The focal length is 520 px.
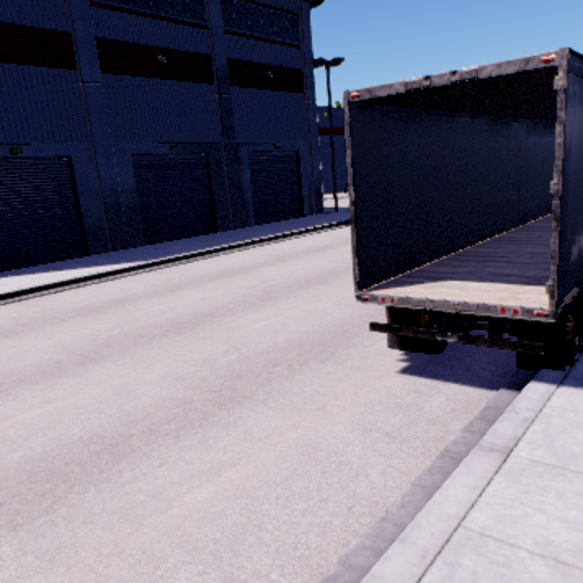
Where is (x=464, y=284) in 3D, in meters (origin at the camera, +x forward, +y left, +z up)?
(7.46, -2.50, 0.08)

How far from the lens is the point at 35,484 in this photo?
226 inches

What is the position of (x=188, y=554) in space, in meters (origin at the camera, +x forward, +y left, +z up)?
(4.39, 0.87, -2.25)

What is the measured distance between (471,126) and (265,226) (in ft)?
71.1

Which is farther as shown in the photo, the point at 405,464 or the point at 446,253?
the point at 446,253

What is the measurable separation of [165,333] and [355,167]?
5902 mm

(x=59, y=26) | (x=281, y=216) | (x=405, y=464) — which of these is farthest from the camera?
(x=281, y=216)

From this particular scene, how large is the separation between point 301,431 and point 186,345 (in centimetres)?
453

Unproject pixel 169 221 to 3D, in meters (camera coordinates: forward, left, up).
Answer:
(27.91, 6.41, 3.66)

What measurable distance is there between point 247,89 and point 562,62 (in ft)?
91.9

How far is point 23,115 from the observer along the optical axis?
71.2 ft

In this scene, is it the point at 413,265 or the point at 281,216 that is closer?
the point at 413,265

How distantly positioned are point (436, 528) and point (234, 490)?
2.14m

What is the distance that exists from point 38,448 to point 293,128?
30871 mm

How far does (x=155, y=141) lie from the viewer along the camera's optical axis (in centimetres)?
2659

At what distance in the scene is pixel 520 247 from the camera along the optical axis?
10174mm

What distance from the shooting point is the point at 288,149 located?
113ft

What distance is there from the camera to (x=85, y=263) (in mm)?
21543

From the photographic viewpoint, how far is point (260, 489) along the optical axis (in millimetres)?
5240

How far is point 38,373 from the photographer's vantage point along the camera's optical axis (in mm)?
9425

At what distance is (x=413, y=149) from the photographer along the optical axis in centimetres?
861

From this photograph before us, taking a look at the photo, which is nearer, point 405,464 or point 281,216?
point 405,464

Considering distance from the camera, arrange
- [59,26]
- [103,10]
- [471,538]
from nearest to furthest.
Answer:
[471,538], [59,26], [103,10]
